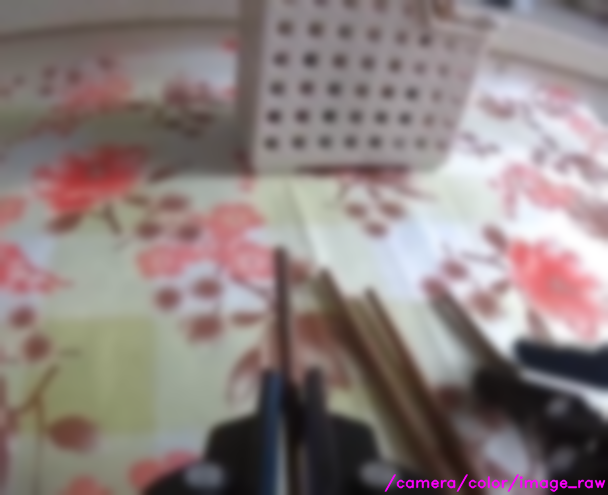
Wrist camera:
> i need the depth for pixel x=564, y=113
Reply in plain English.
Estimated at 50.2 centimeters.
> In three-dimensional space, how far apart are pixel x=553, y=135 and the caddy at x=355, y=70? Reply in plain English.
Straight line: 29.2 centimeters.
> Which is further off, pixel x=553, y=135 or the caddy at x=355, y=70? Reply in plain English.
That's pixel x=553, y=135.
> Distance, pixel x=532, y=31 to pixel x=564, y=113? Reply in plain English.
About 12.5 centimeters, straight-line.
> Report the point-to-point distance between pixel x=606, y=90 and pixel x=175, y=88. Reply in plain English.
Straight line: 55.1 centimeters.
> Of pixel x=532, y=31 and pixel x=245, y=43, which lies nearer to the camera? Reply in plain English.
Pixel x=245, y=43.
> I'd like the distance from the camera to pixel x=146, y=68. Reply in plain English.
It's about 38.2 centimeters away.
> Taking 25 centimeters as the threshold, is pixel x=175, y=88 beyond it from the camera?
yep
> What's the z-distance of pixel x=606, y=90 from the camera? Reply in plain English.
It's about 52.4 centimeters away.
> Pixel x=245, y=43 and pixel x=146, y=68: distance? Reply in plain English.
15.4 centimeters
